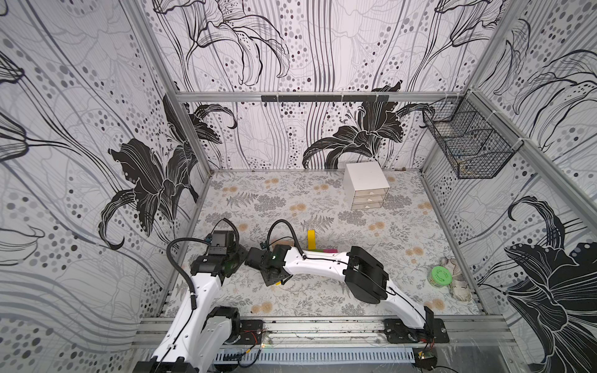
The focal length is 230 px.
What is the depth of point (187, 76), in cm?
88.7
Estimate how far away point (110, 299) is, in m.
0.665
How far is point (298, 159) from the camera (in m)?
1.234
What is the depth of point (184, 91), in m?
0.932
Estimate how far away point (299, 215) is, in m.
1.058
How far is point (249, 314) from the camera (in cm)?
79.5
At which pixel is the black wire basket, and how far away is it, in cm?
(474, 138), 90.4 cm
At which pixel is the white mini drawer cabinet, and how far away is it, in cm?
(366, 187), 98.8 cm
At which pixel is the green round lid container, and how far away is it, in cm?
(438, 276), 82.1 cm
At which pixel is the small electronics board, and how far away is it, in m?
(426, 358), 0.723 m
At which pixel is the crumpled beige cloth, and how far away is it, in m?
(460, 288), 0.808 m
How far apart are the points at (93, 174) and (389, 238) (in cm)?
102.7
